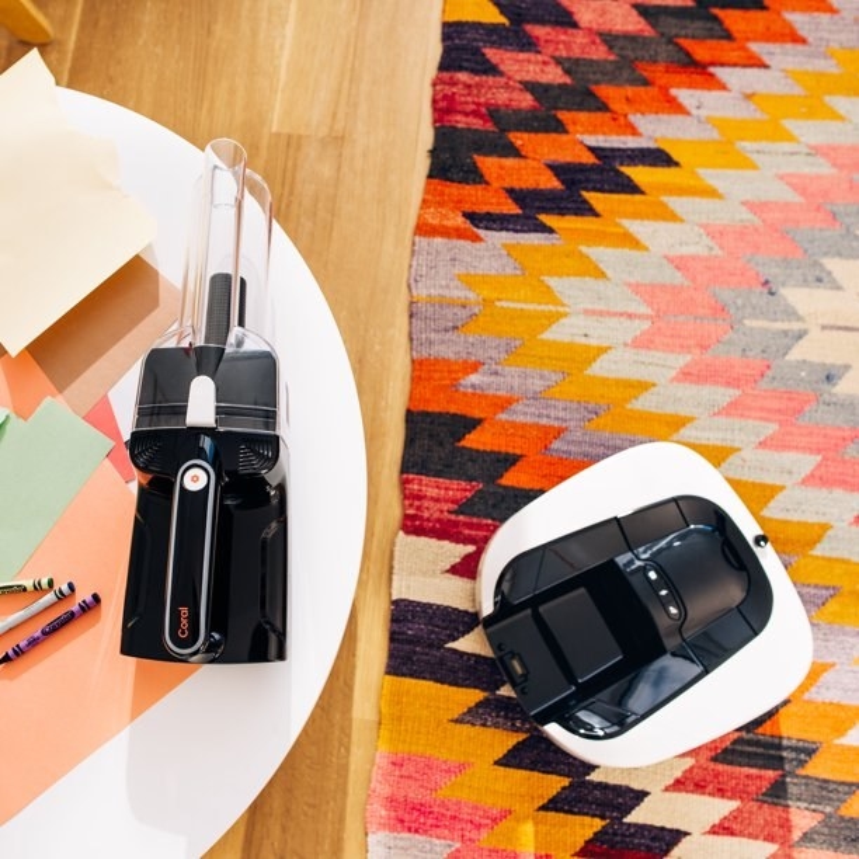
How far is the white robot vacuum housing from where the picture was taken? No need to be exact.
Answer: About 1191 mm from the camera.
How far is the surface at x=138, y=671 from where the picture was taken? No need to be exact.
Answer: About 996 mm from the camera.
How far is the surface at x=396, y=696 from where the picture was taken? No need to be exact.
Answer: About 1416 mm from the camera.
How far is the surface at x=753, y=260 from where the picture was taken? No need to be exact.
Answer: About 1519 mm from the camera.
